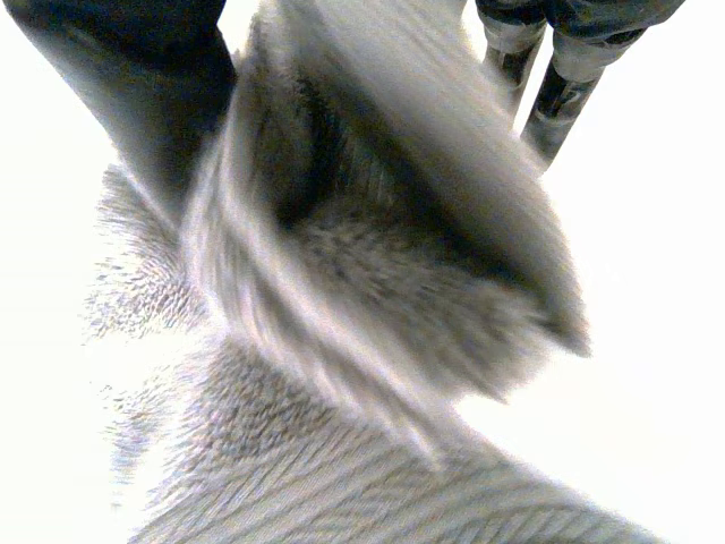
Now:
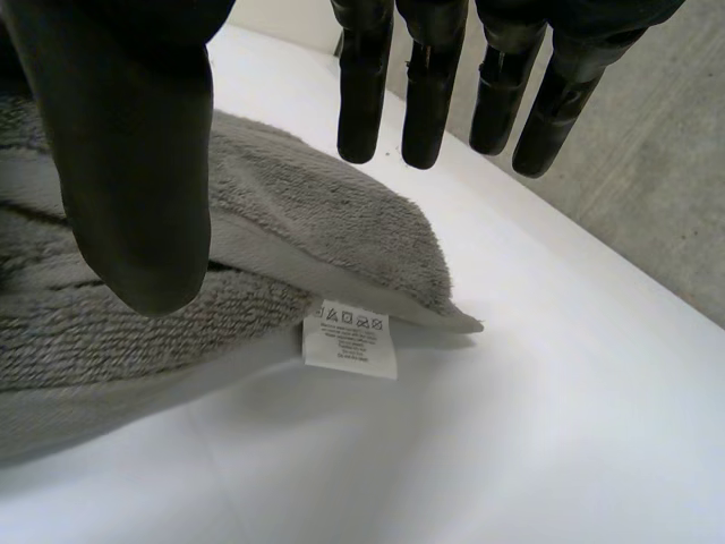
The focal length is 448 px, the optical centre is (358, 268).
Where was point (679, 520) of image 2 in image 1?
out of view
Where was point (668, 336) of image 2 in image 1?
out of view
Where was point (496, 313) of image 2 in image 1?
out of view
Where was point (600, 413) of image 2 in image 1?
out of view
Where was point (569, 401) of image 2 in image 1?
out of view
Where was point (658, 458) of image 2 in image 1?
out of view
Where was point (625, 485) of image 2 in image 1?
out of view
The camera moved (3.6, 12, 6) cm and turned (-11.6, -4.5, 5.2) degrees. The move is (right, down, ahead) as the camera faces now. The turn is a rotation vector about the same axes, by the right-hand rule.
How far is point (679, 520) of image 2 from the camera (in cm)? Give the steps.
In image 1: out of view, so can't triangulate
Depth by eye ≈ 23.0 cm
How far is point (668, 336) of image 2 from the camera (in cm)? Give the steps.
In image 1: out of view, so can't triangulate
Depth by eye ≈ 40.7 cm
